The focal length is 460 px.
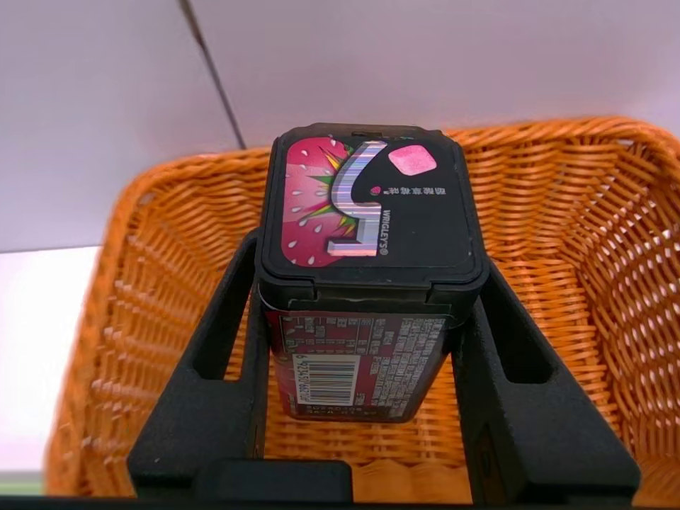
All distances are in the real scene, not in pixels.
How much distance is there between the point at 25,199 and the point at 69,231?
4.2cm

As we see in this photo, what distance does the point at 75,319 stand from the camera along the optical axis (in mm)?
318

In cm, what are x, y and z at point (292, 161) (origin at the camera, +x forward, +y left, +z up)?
(9.2, 1.0, 1.9)

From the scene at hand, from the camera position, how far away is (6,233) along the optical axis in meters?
0.335

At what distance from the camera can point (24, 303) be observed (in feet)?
1.085

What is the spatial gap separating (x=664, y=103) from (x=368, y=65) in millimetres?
159

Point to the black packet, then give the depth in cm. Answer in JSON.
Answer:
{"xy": [367, 277], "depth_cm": 7.9}

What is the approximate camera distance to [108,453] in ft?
0.648

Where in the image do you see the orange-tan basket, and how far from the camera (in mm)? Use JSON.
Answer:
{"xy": [622, 283], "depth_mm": 254}

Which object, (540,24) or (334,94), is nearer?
(540,24)

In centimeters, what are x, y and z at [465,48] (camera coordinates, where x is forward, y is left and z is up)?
(21.5, -5.7, 9.5)

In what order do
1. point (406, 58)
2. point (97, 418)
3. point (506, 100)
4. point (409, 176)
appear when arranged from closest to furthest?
1. point (409, 176)
2. point (97, 418)
3. point (406, 58)
4. point (506, 100)

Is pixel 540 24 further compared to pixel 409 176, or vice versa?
pixel 540 24

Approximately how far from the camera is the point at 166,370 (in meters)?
0.247

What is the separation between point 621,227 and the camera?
0.257 metres

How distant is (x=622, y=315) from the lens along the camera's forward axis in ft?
0.830

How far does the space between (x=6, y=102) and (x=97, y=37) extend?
0.244ft

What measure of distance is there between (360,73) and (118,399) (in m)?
0.196

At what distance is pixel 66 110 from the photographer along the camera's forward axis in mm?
238
